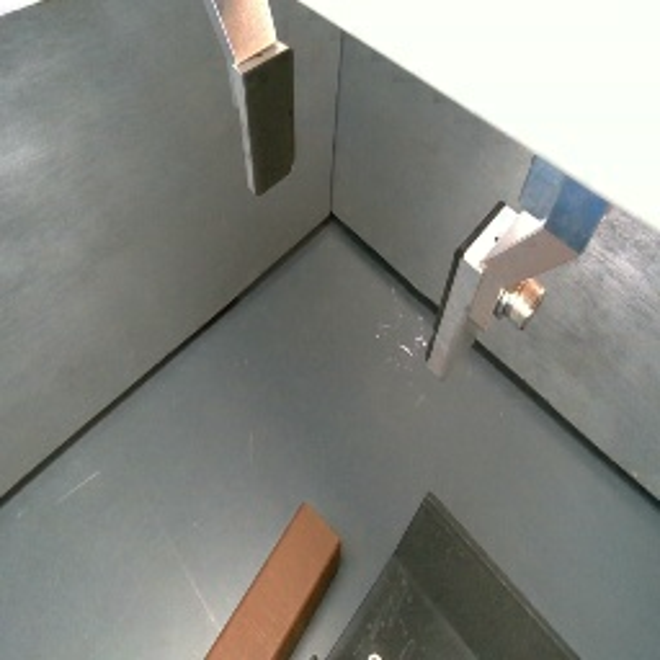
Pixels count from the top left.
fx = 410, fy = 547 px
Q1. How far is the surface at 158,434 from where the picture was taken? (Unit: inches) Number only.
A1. 12.0

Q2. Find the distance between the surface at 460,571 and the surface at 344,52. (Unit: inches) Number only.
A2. 14.4

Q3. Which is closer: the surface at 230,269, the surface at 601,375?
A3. surface at 601,375

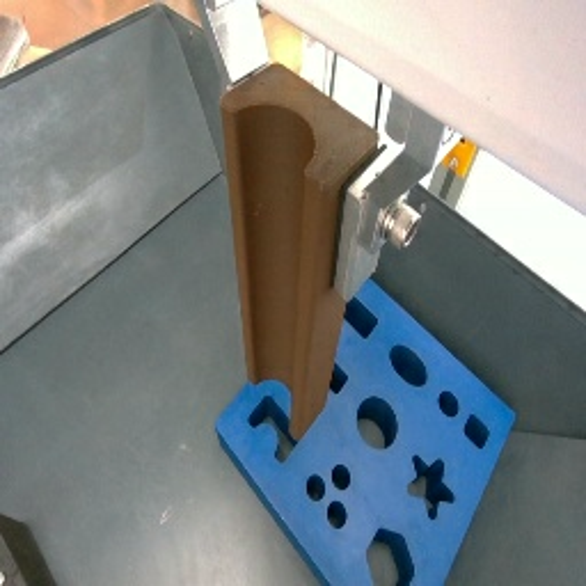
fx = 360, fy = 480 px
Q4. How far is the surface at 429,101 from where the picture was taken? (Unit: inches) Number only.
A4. 2.9

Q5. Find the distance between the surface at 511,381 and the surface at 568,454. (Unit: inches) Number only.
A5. 2.7

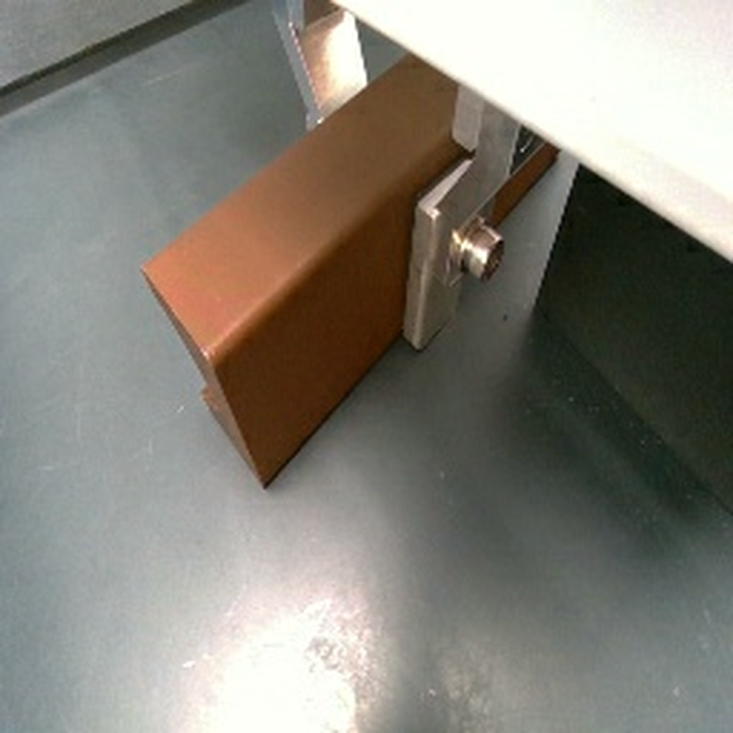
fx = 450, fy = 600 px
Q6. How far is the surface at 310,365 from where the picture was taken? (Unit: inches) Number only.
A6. 4.9

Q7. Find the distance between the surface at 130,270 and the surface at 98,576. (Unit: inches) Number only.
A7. 3.3

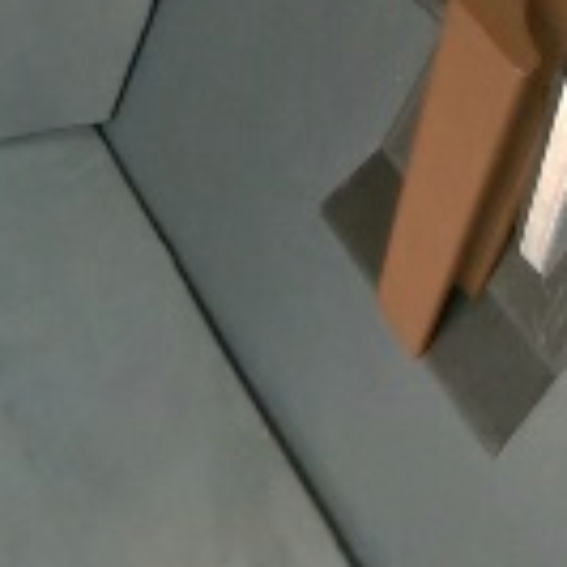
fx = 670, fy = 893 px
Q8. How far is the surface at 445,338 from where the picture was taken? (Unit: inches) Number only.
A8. 11.9

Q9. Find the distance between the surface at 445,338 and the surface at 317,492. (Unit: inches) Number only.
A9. 5.4

